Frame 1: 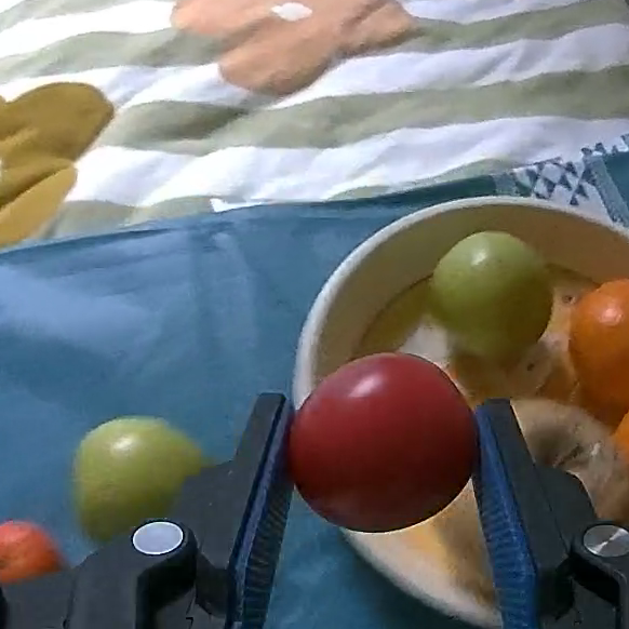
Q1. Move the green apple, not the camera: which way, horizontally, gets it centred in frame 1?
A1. left

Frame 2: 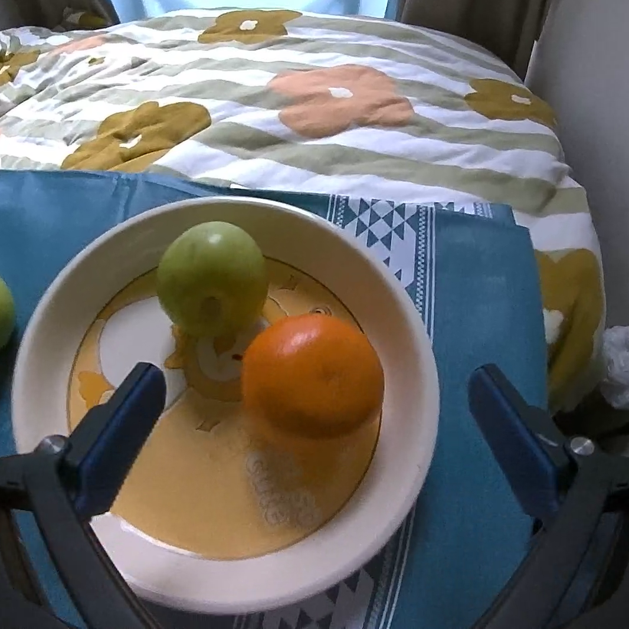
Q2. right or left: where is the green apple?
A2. left

